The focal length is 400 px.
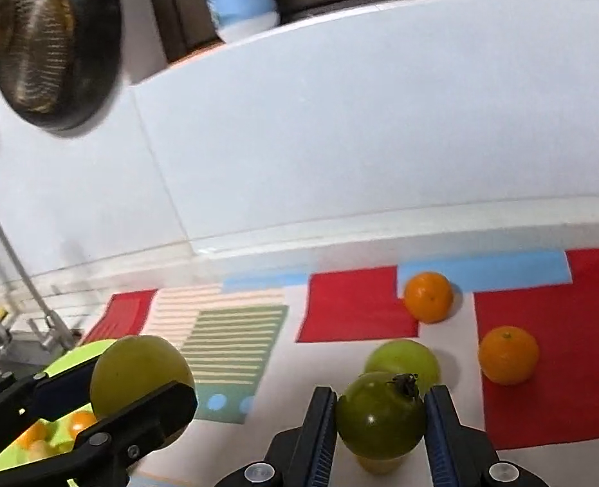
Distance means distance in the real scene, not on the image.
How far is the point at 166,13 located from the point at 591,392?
53.4 cm

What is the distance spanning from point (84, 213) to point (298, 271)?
30.8 centimetres

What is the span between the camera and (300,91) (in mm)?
327

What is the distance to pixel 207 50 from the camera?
340mm

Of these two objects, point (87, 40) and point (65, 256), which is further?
point (65, 256)

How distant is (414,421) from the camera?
104mm

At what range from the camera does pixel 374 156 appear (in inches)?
13.37

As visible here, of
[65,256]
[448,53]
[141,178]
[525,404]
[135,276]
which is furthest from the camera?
[65,256]

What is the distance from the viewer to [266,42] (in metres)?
0.311

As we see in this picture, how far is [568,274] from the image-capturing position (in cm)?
28.0

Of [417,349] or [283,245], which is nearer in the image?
[417,349]

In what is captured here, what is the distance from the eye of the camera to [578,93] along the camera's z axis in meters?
0.251

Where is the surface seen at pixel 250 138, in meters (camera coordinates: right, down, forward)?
(-0.048, -0.098, 0.363)

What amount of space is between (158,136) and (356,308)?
0.265 metres

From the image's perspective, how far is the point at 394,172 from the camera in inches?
13.45

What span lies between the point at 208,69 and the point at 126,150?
0.139 meters

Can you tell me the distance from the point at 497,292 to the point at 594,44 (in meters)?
0.232

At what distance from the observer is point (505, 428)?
7.85 inches

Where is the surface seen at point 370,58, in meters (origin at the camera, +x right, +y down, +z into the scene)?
(0.051, -0.152, 0.296)

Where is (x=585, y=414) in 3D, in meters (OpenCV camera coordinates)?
(0.175, 0.104, 0.182)

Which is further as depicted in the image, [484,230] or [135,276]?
[135,276]

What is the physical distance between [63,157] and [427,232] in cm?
44.5

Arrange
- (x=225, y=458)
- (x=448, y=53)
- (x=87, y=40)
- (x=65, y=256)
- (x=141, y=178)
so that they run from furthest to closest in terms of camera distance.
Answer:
1. (x=65, y=256)
2. (x=141, y=178)
3. (x=87, y=40)
4. (x=448, y=53)
5. (x=225, y=458)
